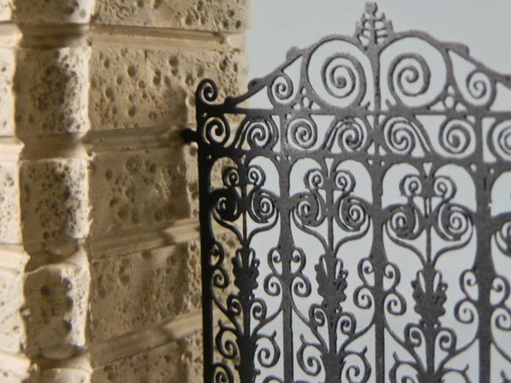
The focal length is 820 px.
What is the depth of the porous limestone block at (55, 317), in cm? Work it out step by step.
Opposite edges: (55, 263), (54, 360)
Real size ≈ 3.3 cm
Size in pixels = √((55 - 54)² + (360 - 263)²) = 97 px
Distance = focal length · real size / size in pixels = 820 · 3.3 / 97 = 27.9 cm
